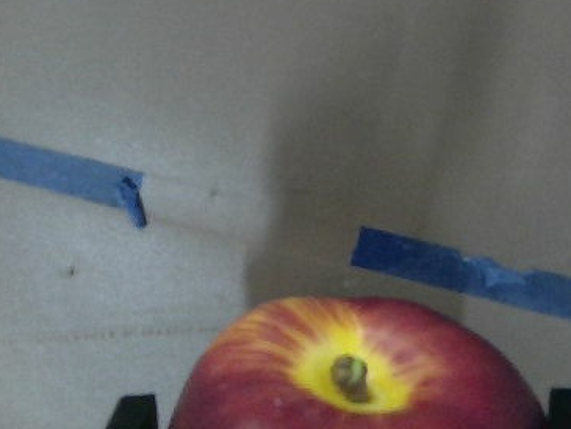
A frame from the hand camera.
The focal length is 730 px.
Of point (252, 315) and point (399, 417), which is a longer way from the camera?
point (252, 315)

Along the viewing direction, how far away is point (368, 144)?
6.1 inches

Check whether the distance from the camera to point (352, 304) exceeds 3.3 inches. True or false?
true

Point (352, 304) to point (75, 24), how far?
3.3 inches

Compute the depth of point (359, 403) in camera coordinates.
4.9 inches

